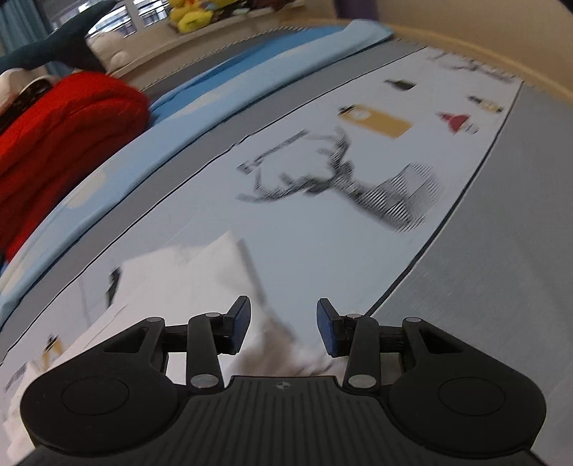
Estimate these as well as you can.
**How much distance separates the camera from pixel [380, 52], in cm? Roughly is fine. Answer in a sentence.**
In this image, the depth of pixel [380, 52] is roughly 61 cm.

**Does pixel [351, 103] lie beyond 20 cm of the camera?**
Yes.

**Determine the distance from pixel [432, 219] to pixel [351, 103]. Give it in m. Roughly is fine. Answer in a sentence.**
The estimated distance from pixel [351, 103] to pixel [432, 219] is 0.30 m.

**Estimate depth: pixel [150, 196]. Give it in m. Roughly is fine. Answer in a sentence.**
Looking through the camera, pixel [150, 196] is about 0.41 m away.

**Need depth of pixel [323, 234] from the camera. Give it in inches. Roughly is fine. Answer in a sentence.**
The estimated depth of pixel [323, 234] from the camera is 11 in.

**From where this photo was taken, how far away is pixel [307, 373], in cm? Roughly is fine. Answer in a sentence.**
Relative to the camera, pixel [307, 373] sits at a depth of 20 cm.

